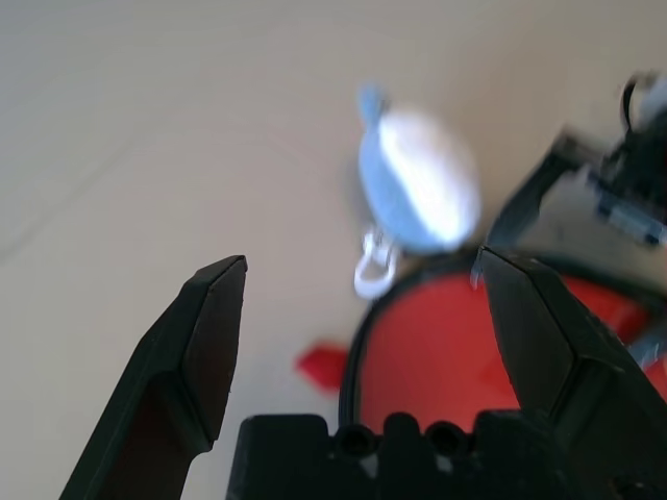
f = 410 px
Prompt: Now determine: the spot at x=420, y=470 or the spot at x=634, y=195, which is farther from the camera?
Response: spot at x=634, y=195

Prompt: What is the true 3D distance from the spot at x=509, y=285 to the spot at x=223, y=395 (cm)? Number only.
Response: 7.7

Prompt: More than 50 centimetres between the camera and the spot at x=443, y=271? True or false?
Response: False.

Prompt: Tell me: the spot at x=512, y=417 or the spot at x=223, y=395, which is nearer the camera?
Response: spot at x=512, y=417

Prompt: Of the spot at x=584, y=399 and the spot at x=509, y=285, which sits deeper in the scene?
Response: spot at x=509, y=285

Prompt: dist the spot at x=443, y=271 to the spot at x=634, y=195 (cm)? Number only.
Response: 10.4

